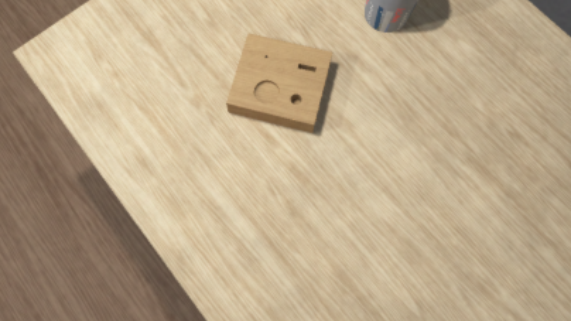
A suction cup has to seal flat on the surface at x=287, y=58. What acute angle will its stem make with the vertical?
0°
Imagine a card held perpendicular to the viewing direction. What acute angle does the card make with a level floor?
16°
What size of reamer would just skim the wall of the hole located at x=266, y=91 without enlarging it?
3.3 centimetres
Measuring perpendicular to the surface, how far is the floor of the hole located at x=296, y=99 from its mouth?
1.8 centimetres
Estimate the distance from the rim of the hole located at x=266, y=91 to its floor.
0.7 centimetres
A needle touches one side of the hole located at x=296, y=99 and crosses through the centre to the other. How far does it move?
1.5 centimetres
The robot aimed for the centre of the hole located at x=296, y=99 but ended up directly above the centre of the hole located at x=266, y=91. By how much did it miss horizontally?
3.9 centimetres
